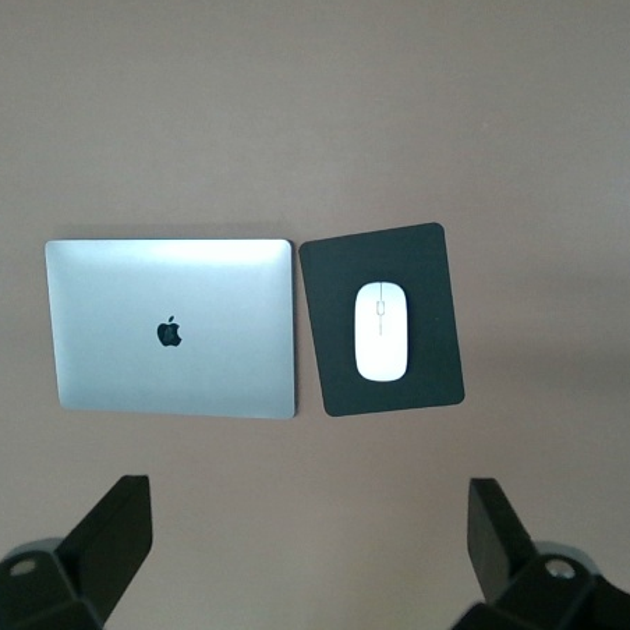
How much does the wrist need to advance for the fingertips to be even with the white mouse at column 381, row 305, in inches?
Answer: Approx. 17.1in.
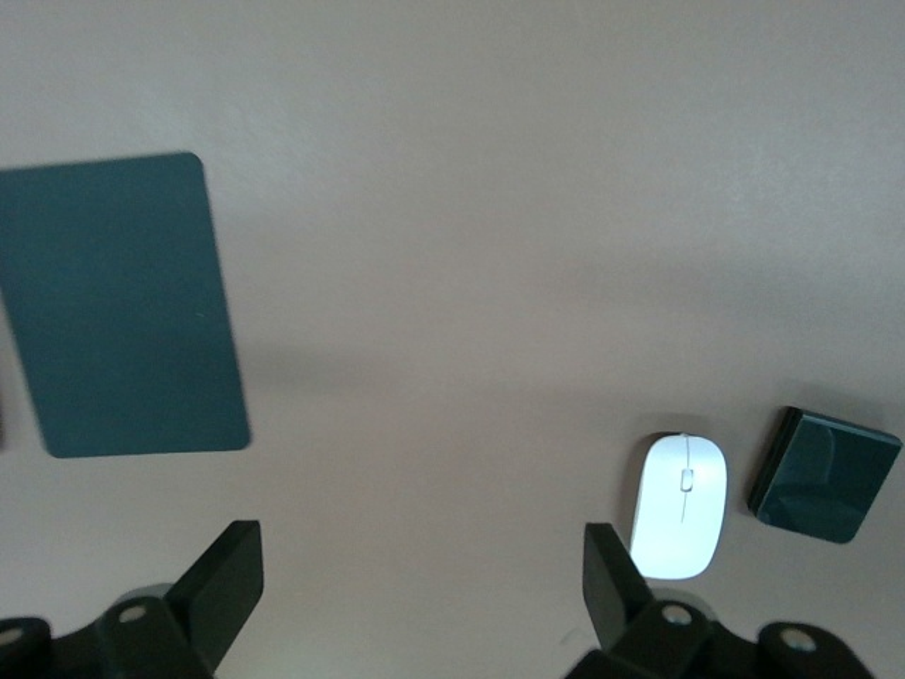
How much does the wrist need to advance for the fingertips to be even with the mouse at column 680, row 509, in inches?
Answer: Approx. 7.8in.
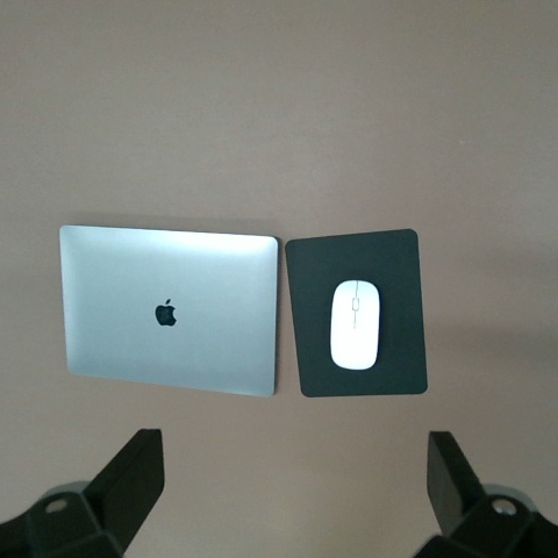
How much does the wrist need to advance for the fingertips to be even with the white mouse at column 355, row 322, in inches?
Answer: Approx. 15.1in.
